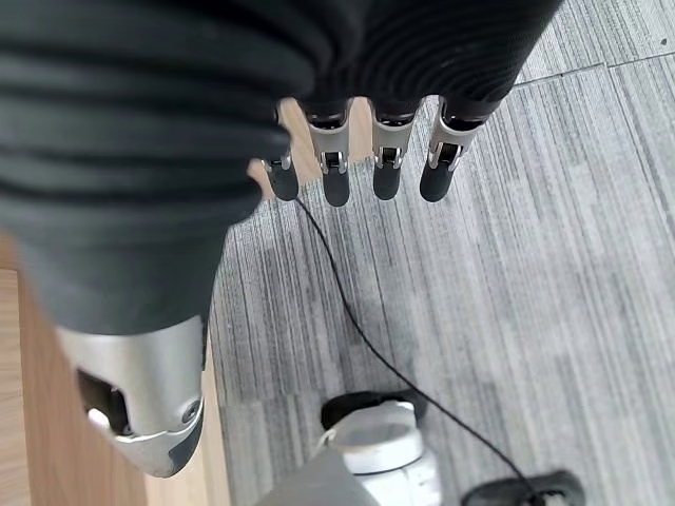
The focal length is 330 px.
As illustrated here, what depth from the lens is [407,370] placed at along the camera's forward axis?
0.579m

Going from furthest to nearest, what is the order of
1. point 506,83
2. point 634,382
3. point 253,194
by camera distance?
point 634,382 > point 506,83 > point 253,194

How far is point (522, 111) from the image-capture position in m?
0.601

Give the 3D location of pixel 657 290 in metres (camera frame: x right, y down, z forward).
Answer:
(0.543, 0.031, 0.523)

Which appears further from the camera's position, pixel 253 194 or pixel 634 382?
pixel 634 382

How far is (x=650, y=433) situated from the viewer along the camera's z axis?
50.0 centimetres

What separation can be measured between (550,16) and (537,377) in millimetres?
604

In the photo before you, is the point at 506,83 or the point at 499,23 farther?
the point at 506,83

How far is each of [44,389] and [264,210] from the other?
51.6 cm

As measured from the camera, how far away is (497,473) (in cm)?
53.4

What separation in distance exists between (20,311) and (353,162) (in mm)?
679

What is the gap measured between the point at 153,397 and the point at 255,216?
60.5 cm

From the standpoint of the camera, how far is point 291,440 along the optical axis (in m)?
0.598

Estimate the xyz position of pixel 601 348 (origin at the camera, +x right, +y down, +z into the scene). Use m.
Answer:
(0.453, 0.125, 0.529)

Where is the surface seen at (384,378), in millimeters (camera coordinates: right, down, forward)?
(112, 192, 584)

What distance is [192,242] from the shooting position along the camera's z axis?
61mm

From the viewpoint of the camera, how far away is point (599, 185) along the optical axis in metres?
0.560

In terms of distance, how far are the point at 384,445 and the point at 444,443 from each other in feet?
1.078

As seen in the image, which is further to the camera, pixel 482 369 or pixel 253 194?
pixel 482 369

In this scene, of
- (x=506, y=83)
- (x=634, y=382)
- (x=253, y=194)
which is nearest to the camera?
(x=253, y=194)

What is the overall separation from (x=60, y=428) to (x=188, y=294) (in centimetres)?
72.2

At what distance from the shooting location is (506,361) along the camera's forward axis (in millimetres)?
554

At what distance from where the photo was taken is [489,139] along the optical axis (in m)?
0.606
